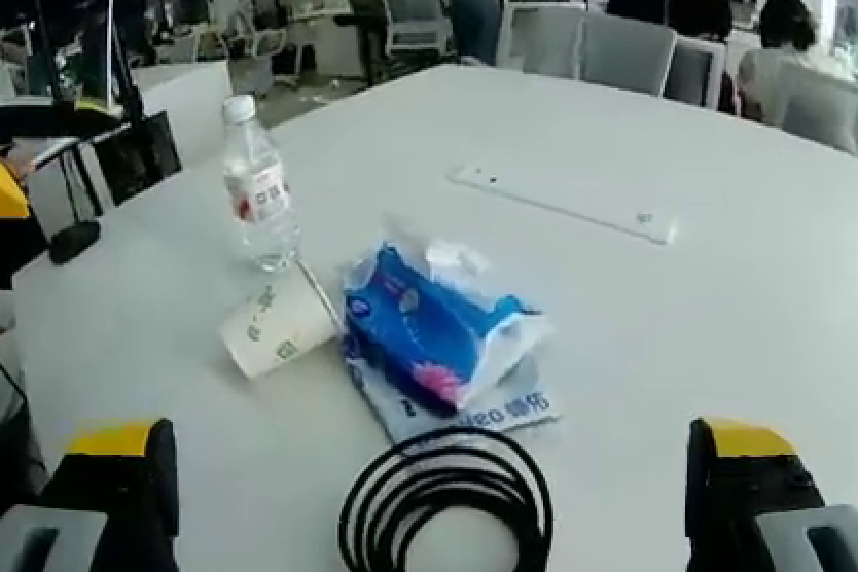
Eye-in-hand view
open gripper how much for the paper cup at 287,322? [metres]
approximately 0.058 m
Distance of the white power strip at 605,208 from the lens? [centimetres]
approximately 49.6 cm
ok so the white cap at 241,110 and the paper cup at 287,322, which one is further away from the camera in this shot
the white cap
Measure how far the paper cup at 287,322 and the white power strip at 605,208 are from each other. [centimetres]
approximately 38.7 cm
